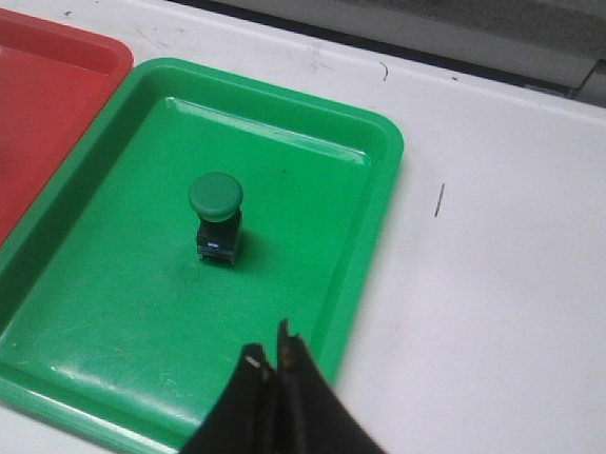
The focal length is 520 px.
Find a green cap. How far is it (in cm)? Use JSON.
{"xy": [216, 194], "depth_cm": 35.4}
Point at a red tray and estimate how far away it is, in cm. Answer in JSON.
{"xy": [21, 83], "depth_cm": 50.7}
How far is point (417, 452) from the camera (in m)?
0.344
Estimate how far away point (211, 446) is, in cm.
7.4
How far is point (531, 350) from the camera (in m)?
0.382
